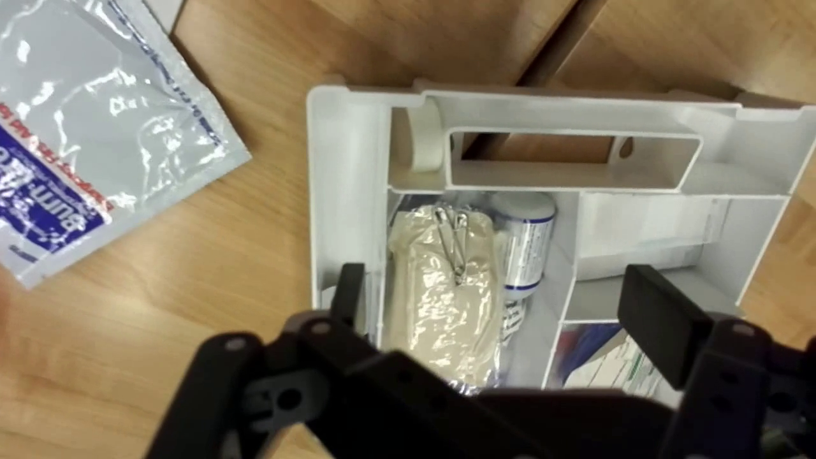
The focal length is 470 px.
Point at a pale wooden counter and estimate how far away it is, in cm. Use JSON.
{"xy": [268, 236], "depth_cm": 25.1}
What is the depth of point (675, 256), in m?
0.270
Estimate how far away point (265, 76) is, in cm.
21.1
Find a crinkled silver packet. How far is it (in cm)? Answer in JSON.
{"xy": [127, 166], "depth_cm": 21.7}
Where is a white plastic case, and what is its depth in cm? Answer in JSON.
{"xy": [561, 176], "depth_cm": 22.7}
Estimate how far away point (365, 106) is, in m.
0.187
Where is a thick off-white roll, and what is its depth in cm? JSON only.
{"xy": [425, 137], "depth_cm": 19.1}
